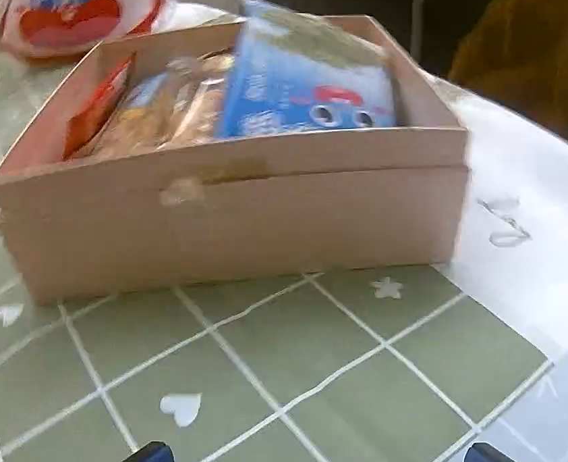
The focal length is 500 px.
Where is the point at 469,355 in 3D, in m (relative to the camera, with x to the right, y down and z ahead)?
(0.073, 0.047, 0.183)

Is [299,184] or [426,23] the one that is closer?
[299,184]

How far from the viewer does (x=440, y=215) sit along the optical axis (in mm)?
209

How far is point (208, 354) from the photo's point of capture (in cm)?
19.0

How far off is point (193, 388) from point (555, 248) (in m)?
0.190

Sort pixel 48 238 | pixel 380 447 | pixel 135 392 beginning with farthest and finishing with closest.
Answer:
1. pixel 48 238
2. pixel 135 392
3. pixel 380 447

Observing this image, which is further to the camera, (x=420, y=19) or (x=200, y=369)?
(x=420, y=19)

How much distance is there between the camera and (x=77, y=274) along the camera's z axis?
21.3 centimetres

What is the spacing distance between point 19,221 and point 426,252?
0.179 metres

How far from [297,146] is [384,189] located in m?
0.040

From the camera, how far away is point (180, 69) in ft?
1.049

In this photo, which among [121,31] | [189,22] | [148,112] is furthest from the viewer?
[189,22]

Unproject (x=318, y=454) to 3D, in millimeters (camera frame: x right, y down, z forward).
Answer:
(11, 73, 154)

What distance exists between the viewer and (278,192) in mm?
197

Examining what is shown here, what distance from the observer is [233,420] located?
16.6 cm

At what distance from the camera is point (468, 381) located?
0.569ft

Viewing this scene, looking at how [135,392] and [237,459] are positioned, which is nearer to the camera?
[237,459]

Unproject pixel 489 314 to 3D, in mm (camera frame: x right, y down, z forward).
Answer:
(88, 33, 200)

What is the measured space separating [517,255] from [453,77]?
22.01 inches

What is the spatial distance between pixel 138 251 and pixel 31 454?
0.309 feet

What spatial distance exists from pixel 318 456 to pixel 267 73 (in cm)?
17.2

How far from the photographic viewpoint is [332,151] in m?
0.190

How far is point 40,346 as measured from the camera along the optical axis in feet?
0.656
